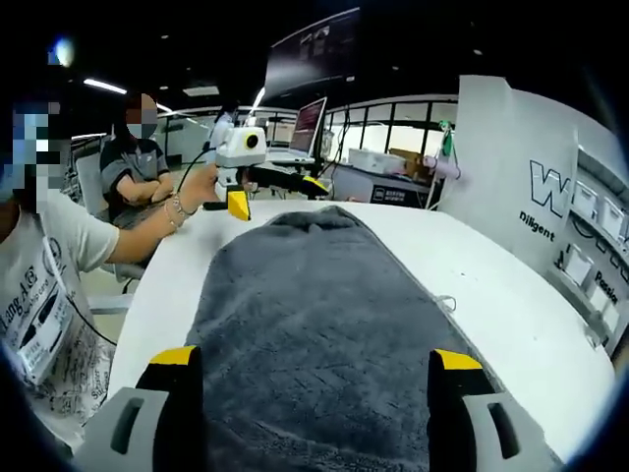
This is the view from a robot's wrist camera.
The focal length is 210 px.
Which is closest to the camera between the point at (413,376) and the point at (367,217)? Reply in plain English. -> For the point at (413,376) versus the point at (367,217), closer to the camera is the point at (413,376).
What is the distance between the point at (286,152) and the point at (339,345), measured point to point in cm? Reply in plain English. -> Measured in 3D, the distance from the point at (286,152) to the point at (339,345) is 85.8 centimetres.
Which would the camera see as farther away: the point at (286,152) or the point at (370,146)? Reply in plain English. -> In terms of distance to the camera, between the point at (286,152) and the point at (370,146) the larger belongs to the point at (370,146).
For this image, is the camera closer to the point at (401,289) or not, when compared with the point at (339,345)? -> no
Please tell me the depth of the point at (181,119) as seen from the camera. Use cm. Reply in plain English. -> The camera sees the point at (181,119) at a depth of 431.8 centimetres.
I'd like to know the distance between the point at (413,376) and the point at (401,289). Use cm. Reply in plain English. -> The distance of the point at (413,376) from the point at (401,289) is about 14.8 centimetres.
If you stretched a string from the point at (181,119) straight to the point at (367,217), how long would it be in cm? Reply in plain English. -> From the point at (181,119) to the point at (367,217) it is 686.3 centimetres.
